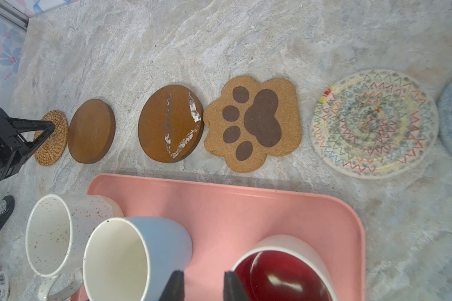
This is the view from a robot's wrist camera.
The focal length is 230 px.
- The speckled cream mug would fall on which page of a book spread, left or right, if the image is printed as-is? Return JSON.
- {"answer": "left"}
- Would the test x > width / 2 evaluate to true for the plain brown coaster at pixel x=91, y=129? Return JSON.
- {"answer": "no"}
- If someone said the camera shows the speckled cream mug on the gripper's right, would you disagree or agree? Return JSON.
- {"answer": "disagree"}
